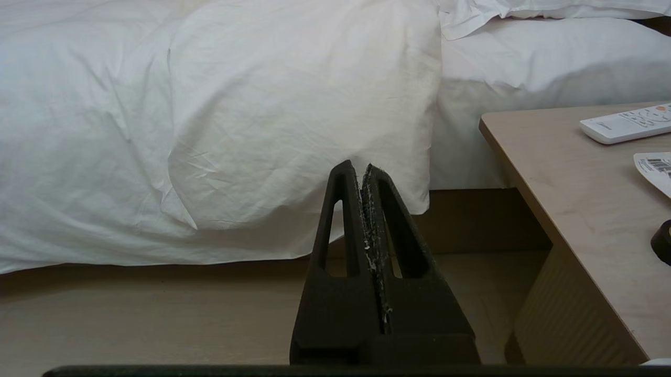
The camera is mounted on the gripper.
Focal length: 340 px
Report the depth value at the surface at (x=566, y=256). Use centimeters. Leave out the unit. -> 32.2
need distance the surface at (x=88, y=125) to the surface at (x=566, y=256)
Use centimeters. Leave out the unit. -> 70.7
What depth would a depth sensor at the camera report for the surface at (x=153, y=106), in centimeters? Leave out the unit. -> 56.7
